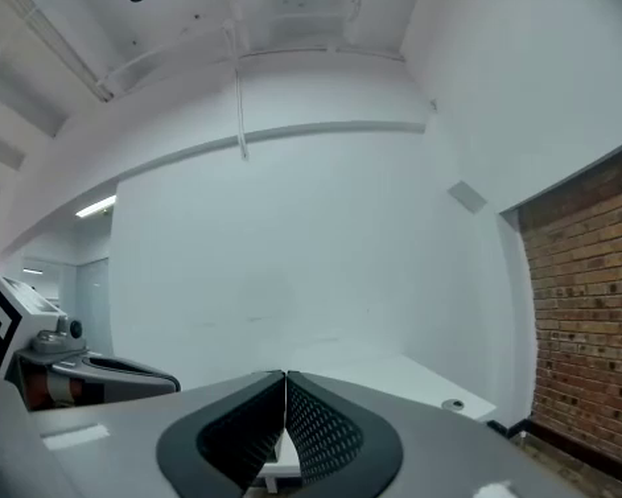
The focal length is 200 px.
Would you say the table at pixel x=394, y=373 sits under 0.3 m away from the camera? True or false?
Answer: False.
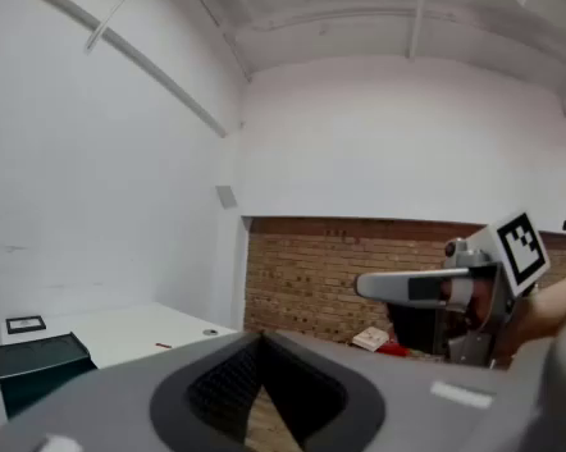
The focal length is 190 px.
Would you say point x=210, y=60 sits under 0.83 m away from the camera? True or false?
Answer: False.
